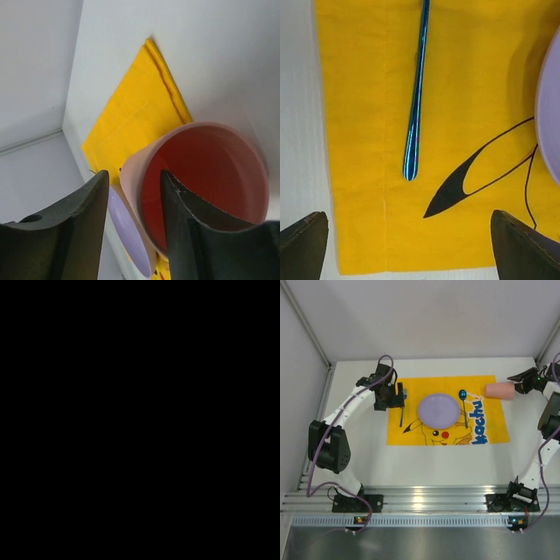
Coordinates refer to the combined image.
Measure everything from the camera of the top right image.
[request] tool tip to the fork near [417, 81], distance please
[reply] Looks like 0.121 metres.
